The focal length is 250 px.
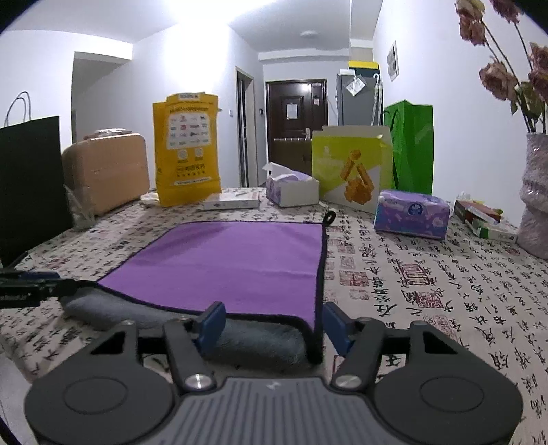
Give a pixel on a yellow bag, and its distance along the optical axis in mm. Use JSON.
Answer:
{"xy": [186, 147], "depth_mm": 592}

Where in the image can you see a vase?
[536,195]

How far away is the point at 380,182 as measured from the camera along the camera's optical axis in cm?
49.2

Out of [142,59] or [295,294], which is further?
[142,59]

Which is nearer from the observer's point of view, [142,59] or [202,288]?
[202,288]

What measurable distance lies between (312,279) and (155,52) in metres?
3.72

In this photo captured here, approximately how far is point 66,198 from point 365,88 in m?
3.18

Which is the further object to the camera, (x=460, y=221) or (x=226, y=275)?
(x=460, y=221)

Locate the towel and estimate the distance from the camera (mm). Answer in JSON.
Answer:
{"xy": [233, 259], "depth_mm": 339}

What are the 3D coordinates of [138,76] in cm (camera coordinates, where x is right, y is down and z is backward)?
(-187.3, -232.1, -252.1)

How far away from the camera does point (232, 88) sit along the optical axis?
10.036 feet

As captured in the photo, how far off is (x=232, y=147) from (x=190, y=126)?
298.4cm

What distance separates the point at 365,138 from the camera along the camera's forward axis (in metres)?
0.48

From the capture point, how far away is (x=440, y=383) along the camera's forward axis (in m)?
0.05

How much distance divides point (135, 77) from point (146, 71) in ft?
0.71

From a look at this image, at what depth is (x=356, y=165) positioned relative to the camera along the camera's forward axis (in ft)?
1.72

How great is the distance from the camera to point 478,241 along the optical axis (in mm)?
374

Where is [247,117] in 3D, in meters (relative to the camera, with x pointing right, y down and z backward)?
(-0.475, -2.122, -3.788)

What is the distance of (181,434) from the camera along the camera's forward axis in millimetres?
37

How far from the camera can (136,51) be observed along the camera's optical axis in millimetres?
2371
